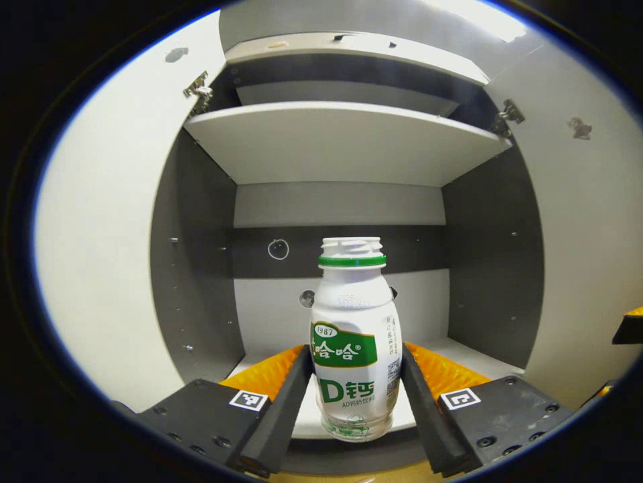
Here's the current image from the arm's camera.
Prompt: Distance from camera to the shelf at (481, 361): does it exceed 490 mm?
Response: No

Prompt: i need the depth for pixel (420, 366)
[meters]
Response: 0.096 m

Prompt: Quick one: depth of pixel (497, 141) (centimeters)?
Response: 22.4 cm

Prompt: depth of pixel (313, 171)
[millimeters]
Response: 412 mm

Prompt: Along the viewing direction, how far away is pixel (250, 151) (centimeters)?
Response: 31.8 cm

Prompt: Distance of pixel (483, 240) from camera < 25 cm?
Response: No

